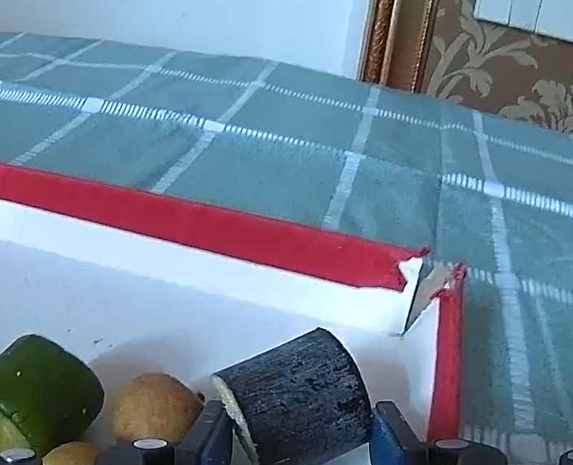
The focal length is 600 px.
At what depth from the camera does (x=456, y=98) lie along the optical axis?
740mm

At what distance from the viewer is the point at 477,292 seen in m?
0.257

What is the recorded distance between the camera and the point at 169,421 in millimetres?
148

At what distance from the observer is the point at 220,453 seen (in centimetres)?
10.8

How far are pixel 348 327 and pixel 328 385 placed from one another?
87 millimetres

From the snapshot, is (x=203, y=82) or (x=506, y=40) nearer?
(x=203, y=82)

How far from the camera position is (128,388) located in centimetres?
15.5

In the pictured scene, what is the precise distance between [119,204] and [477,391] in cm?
14.9

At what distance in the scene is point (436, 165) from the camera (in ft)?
1.223

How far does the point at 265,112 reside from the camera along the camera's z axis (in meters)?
0.412

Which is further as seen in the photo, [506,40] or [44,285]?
[506,40]

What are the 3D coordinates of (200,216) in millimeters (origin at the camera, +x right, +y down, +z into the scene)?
(-31, -6, 219)

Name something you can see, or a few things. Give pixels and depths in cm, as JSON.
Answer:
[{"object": "cut green fruit", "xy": [27, 399], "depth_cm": 13.6}]

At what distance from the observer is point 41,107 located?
383mm

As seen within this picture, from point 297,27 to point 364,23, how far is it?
0.117 meters

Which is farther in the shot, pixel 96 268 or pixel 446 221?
pixel 446 221

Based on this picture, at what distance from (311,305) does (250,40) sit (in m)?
0.626

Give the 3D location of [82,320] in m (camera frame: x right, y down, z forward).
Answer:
(-0.072, 0.030, 0.203)
